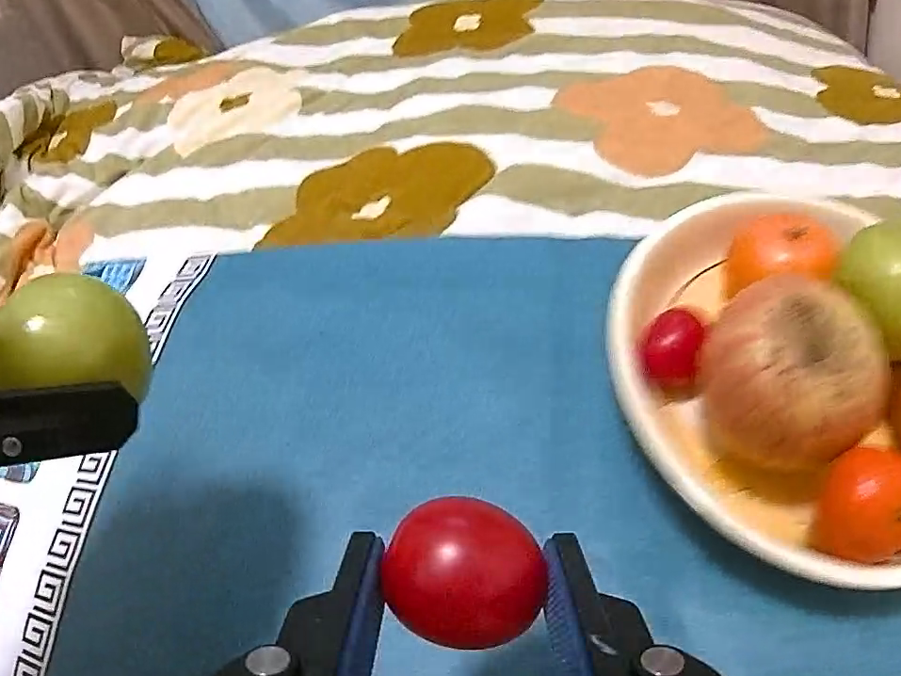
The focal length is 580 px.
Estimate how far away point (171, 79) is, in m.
0.989
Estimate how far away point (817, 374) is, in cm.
15.9
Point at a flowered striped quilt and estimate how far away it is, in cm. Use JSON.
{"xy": [553, 140], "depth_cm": 66.0}
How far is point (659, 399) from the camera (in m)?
0.226
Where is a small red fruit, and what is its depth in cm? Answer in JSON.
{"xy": [463, 573], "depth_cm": 10.3}
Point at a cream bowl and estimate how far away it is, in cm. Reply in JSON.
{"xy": [656, 291], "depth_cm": 24.5}
